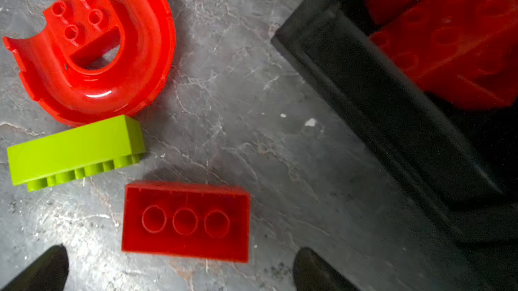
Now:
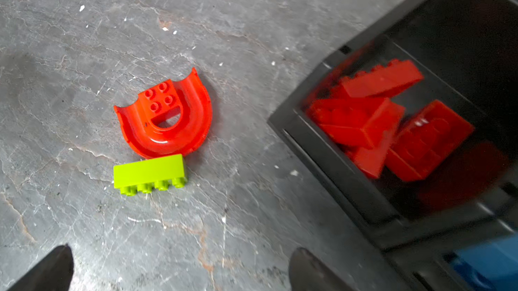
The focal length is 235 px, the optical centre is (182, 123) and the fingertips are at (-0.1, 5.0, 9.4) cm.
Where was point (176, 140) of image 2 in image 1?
[119, 89]
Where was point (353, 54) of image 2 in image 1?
out of view
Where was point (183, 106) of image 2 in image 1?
[125, 28]
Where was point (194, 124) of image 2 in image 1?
[148, 59]
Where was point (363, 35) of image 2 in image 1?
out of view
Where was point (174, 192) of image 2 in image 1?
[126, 171]
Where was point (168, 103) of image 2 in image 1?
[97, 24]
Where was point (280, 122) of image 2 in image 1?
[297, 39]
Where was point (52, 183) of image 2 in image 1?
out of view
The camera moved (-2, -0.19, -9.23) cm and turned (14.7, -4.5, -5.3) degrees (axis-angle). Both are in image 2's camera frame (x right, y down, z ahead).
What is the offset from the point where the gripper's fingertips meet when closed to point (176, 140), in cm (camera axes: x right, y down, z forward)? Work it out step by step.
In image 1: (119, 89)
Lens distortion: small
Corrected for the turn = (119, 89) rotated by (-14.7, 4.5, 5.3) degrees = (139, 145)
Disparity in x = 139 − 176 = -37 px
Pixels from centre = 139 − 182 = -43 px
Depth = (focal length × move right − pixels from centre × move ahead) / disparity = (235 × (-2) − (-43) × (-9.23)) / (-37) = (-470 − 396.89) / (-37) = -866.89 / (-37) = 23.4 cm
Right of the camera = (x − centre x) × depth / focal length = (176 − 182) × 23.4 / 235 = -0.6 cm
Down from the camera = (y − centre y) × depth / focal length = (140 − 123) × 23.4 / 235 = 1.7 cm
From the fingertips = (right, down, depth) − fingertips = (-0.6, 1.7, 23.4) − (-0.1, 5.0, 9.4) = (-0.5, -3.3, 14.0) cm
Between the fingers? no
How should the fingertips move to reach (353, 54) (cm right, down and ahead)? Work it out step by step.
In image 1: out of view, so can't triangulate
Depth ≈ 17.3 cm
Right of the camera ≈ 12.7 cm
Down from the camera ≈ -4.7 cm
From the fingertips = (right, down, depth) − fingertips = (12.7, -4.7, 17.3) − (-0.1, 5.0, 9.4) = (12.8, -9.7, 7.9) cm
Between the fingers? no
